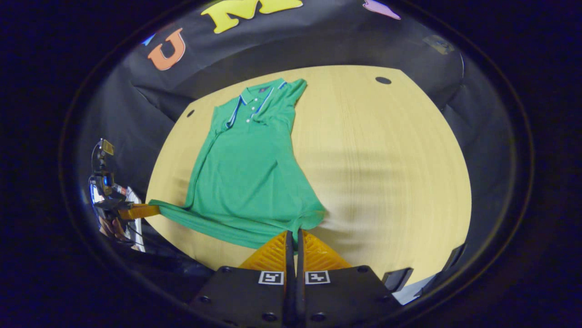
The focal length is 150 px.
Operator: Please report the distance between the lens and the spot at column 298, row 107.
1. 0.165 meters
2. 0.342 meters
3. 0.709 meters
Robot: 2. 0.342 meters
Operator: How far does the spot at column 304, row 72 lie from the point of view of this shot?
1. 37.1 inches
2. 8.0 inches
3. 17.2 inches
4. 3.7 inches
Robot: 3. 17.2 inches
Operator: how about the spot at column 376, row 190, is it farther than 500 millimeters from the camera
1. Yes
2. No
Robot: 2. No
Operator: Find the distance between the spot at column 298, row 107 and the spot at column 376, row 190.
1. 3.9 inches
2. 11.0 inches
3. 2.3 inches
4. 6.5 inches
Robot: 2. 11.0 inches
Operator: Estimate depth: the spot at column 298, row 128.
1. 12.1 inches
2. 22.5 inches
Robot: 1. 12.1 inches
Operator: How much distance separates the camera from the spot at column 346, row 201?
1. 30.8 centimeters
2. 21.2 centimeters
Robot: 2. 21.2 centimeters
